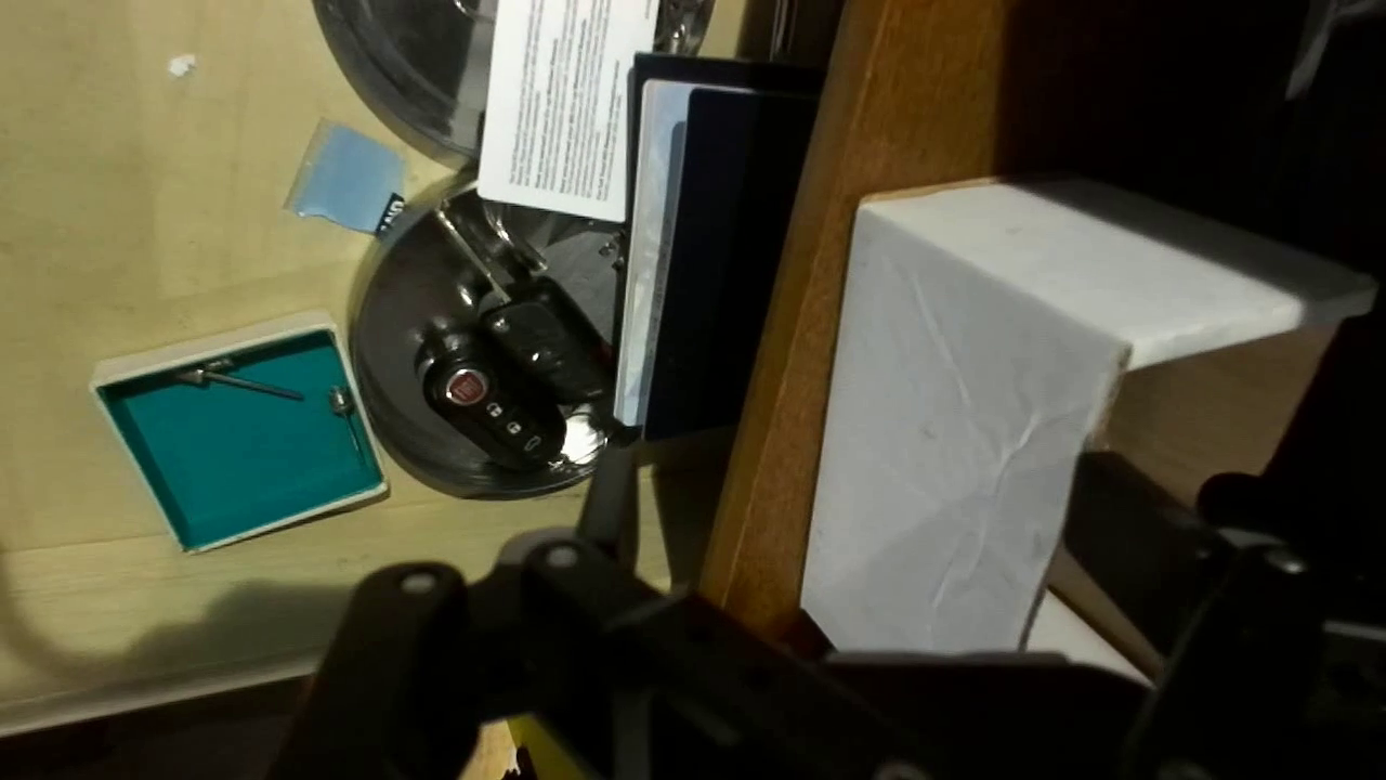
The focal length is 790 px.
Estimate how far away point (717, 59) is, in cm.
26.5
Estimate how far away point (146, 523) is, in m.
0.279
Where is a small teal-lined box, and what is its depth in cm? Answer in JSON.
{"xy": [247, 462], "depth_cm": 28.0}
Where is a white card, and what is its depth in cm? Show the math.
Location: (570, 41)
Edges: (488, 91), (626, 110)
Size in the image = sqrt((626 - 488)^2 + (110 - 91)^2) = 139 px
True size ≈ 4.6 cm
Depth = focal length * true size / size in the image = 790 * 4.6 / 139 = 26.1 cm
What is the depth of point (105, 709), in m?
0.229
